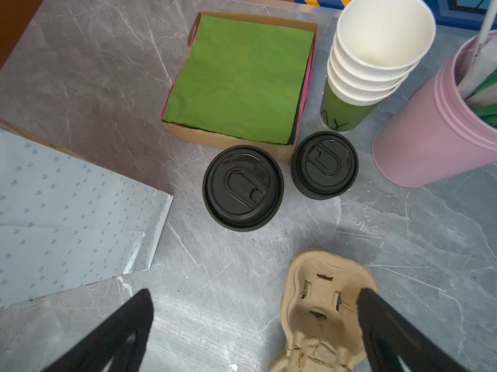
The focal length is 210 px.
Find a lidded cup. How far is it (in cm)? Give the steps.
Pixel: (243, 188)
Endpoints: (240, 231), (245, 146)
Apparent size = √((245 − 240)² + (231 − 146)²) = 85 px
Actual size ≈ 8.6 cm
Distance from the camera = focal length × actual size ÷ apparent size = 210 × 8.6 ÷ 85 = 21.2 cm
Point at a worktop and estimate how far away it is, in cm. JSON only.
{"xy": [221, 277], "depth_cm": 31.4}
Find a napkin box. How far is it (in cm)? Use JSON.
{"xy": [196, 134], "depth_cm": 33.0}
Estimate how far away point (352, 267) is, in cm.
24.8
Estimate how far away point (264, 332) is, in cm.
29.1
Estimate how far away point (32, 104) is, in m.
0.421
